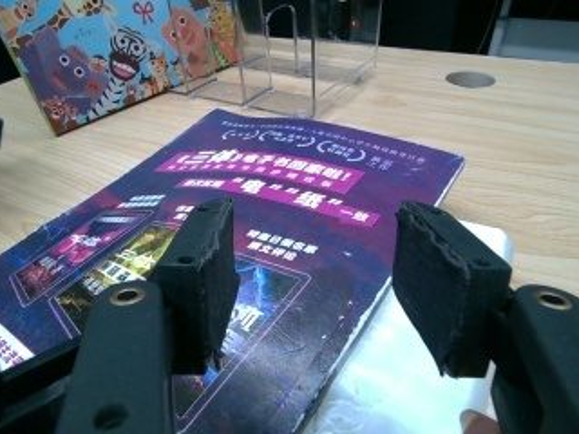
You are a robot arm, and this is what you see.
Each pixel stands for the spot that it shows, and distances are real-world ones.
Operator: Find the distance between the spot at <286, 113> and the spot at <212, 264>.
Robot: 31.7 cm.
Operator: For this photo, is the spot at <332, 255> or the spot at <0, 58> closer to the camera?
Robot: The spot at <332, 255>.
Operator: Which sits further from the lens, the spot at <350, 259> or the spot at <538, 102>?
Robot: The spot at <538, 102>.
